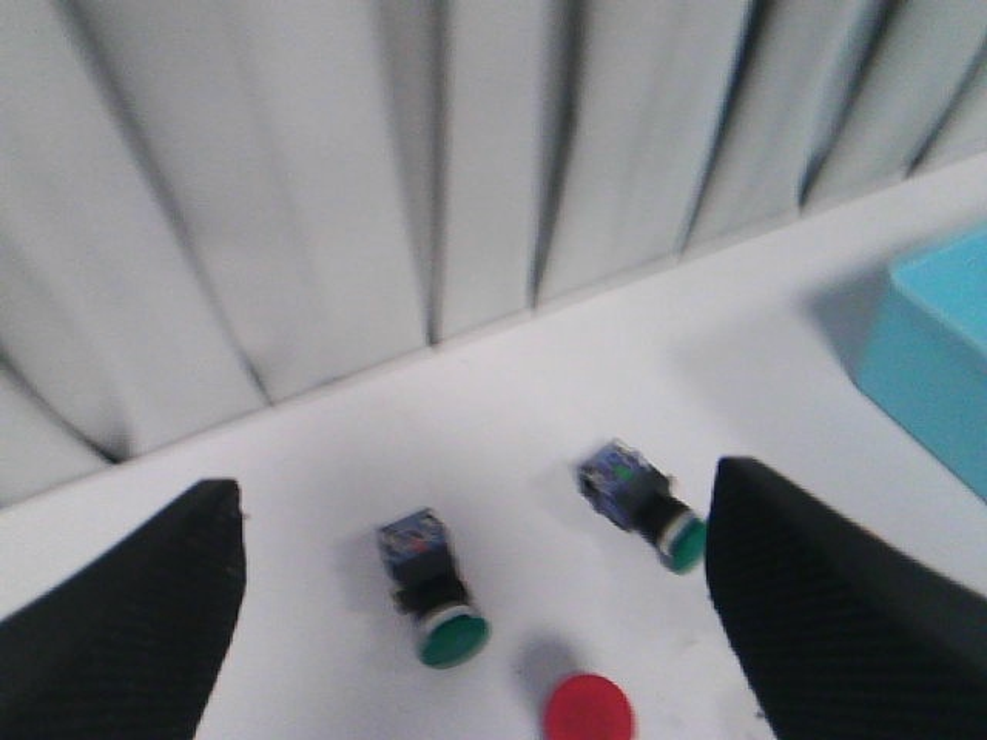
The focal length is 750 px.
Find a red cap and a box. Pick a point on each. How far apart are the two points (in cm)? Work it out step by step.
Red cap: pixel (588, 708), depth ≈ 32.8 cm
Box: pixel (922, 363), depth ≈ 45.9 cm
Difference in the image plane ≈ 26.1 cm
Depth difference = 45.9 − 32.8 = 13.1 cm
Straight-line distance = √(difference in the image plane² + depth difference²) = √(26.1² + 13.1²) = 29.2 cm
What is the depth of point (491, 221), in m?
0.46
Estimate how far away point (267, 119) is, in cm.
33.9
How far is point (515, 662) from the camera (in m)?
0.41
